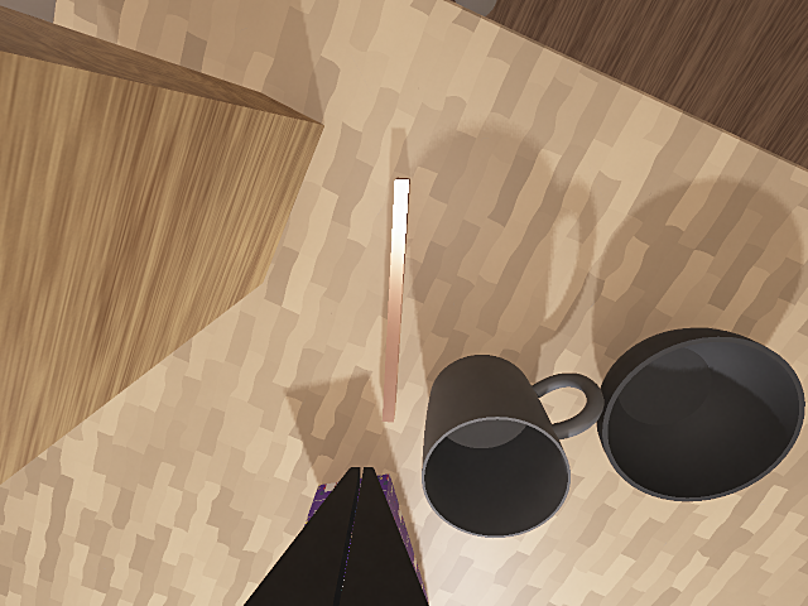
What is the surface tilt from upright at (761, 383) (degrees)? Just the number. 25
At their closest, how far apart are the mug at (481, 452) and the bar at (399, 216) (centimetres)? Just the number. 2.4
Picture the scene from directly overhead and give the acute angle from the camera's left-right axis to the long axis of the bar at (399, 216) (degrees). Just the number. 86
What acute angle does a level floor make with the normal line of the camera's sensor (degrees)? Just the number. 71
